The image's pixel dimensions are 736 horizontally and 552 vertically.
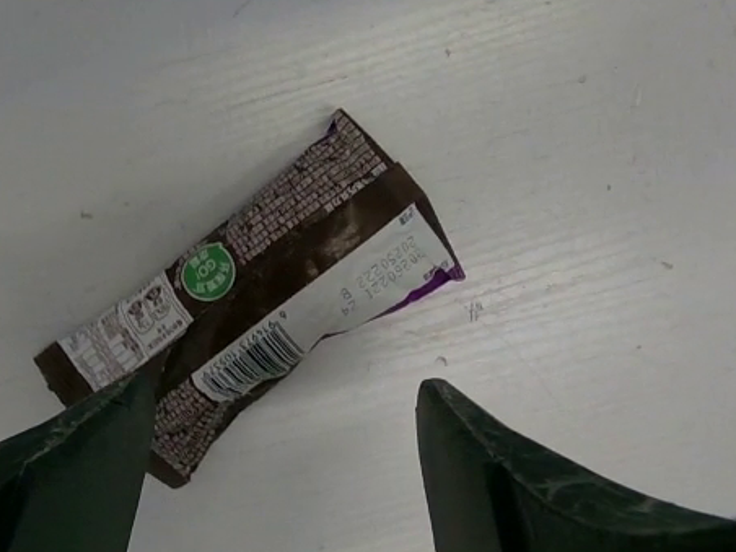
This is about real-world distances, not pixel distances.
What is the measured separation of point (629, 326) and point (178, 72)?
166 millimetres

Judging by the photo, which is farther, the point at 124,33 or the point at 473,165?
the point at 473,165

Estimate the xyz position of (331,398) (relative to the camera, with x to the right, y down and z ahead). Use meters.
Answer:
(-0.012, 0.041, 0.210)

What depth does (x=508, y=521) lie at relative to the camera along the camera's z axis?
8.2 cm

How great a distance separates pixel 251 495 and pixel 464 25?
164 mm

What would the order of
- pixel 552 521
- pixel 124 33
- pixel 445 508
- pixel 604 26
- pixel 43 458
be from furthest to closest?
pixel 604 26
pixel 124 33
pixel 445 508
pixel 43 458
pixel 552 521

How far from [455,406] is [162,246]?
0.370 feet

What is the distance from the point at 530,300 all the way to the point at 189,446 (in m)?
0.118

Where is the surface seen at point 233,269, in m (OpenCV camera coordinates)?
(-0.038, -0.002, 0.177)

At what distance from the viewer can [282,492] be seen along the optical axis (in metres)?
0.213

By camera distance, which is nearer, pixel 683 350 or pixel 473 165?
pixel 473 165

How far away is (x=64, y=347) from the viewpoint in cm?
18.7

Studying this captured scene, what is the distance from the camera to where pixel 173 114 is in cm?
18.8

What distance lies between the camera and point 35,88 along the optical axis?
0.591 feet

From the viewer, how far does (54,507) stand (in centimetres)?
8.9

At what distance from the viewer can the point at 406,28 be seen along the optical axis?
0.194 metres

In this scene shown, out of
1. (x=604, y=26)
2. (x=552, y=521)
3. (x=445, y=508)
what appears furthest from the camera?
(x=604, y=26)

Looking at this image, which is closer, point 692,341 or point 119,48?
point 119,48

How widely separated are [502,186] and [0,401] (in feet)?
0.571

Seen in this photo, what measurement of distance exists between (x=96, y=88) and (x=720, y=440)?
0.784 feet

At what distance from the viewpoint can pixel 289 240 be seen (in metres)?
0.177

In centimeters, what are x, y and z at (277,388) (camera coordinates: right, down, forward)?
(-3.0, 3.7, 20.6)

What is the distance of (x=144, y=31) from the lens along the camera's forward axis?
183mm
